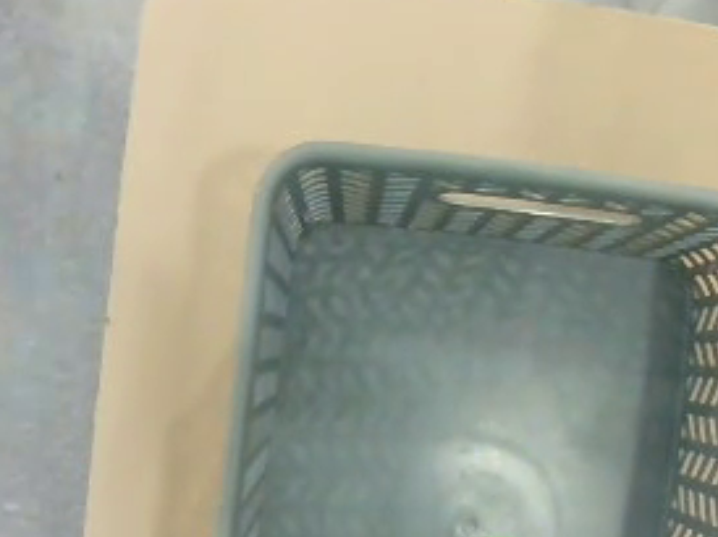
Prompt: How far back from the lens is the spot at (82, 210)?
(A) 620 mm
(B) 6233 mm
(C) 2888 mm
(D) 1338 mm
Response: (D)

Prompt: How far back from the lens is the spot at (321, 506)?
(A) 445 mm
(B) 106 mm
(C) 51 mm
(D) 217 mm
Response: (A)

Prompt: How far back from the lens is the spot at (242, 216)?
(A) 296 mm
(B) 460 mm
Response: (B)

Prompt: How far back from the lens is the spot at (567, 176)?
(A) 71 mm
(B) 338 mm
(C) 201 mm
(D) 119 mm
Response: (B)

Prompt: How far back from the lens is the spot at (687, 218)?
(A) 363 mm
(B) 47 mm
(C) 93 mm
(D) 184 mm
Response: (A)

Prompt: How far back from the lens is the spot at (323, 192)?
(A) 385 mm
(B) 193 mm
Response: (A)

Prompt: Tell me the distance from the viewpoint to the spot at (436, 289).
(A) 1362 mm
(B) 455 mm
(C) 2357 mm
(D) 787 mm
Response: (B)

